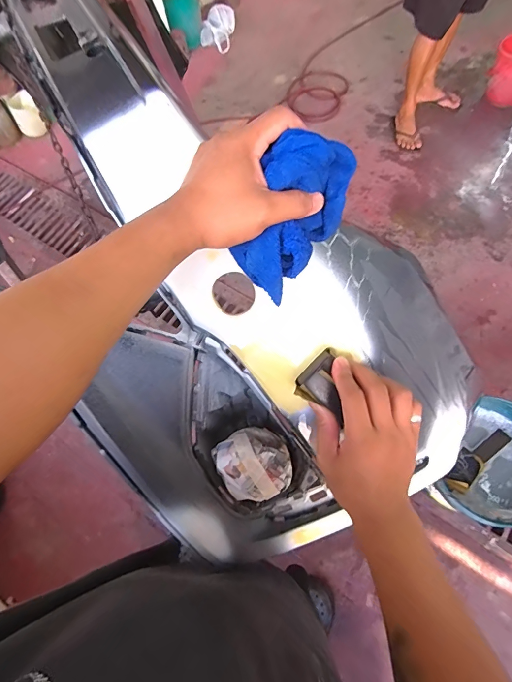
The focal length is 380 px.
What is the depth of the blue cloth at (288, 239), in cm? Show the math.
Edges: (333, 139), (276, 305)
Real size ≈ 16.2 cm
Apparent size = √((333 − 276)² + (305 − 139)²) = 176 px
Depth = focal length × real size / apparent size = 380 × 16.2 / 176 = 35.0 cm
